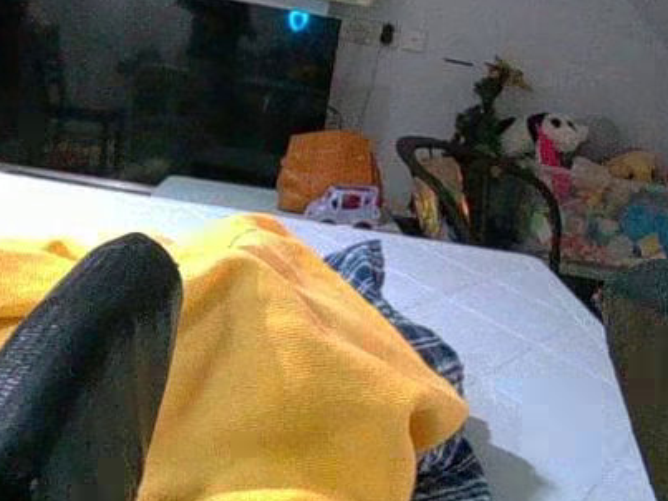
Give me the depth of the yellow shirt located at x=256, y=372. That's 19 cm.
Give me the depth of the spot at pixel x=450, y=292. That's 69 cm.
Give me the depth of the spot at pixel x=577, y=400. That's 49 cm.
Give me the depth of the spot at pixel x=47, y=397. That's 6 cm.
Give me the depth of the spot at pixel x=300, y=481. That's 20 cm.
Give me the depth of the spot at pixel x=226, y=289. That's 20 cm.
Of the spot at pixel x=98, y=389 and the spot at pixel x=214, y=272, which has the smaller depth? The spot at pixel x=98, y=389, I think.
How far apart, point to point, are the yellow shirt located at x=256, y=372 and the spot at pixel x=214, y=272? 3 cm or so.
